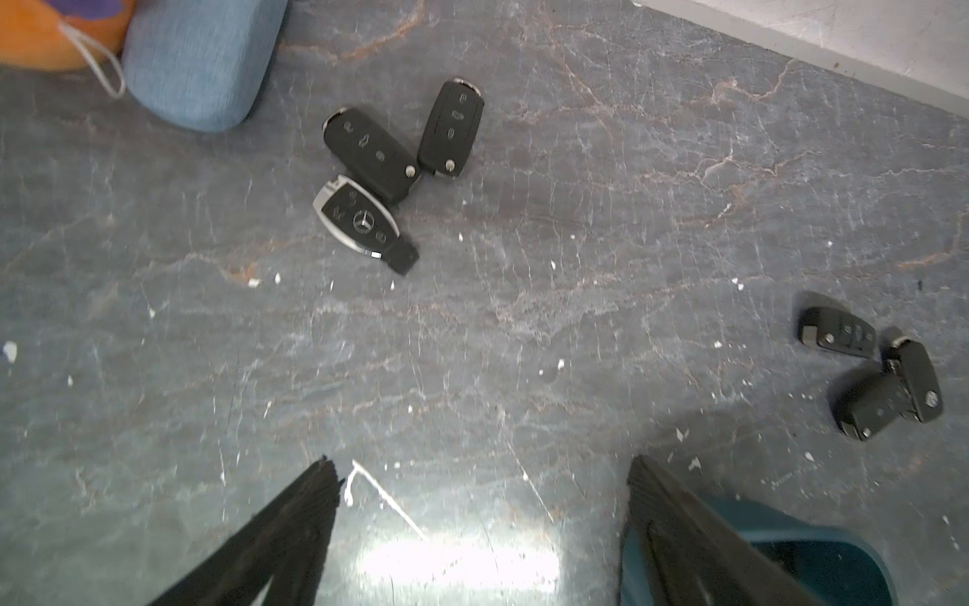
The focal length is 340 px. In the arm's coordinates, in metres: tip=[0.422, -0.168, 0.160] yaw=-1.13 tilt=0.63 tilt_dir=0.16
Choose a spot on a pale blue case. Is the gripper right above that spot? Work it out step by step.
Pale blue case: pixel (198, 68)
Where the gripper would land: (442, 397)
Offset right in the picture ≈ -0.145 m
Offset up in the picture ≈ 0.181 m
Picture right, in the arm's axes = (cos(yaw), sin(yaw)) = (cos(-1.13), sin(-1.13)) = (0.427, -0.904)
Picture up, in the arm's axes = (-sin(yaw), cos(yaw)) = (0.904, 0.427)
Move = offset right · picture right + offset up · picture up = -0.145 · (0.427, -0.904) + 0.181 · (0.904, 0.427) = (0.102, 0.208) m
New position = tip + move = (0.422, -0.168) + (0.102, 0.208) = (0.524, 0.040) m
Distance to move = √(0.102² + 0.208²) = 0.232 m
Lined up (within 0.02 m)? 0.232 ≥ 0.02, so no
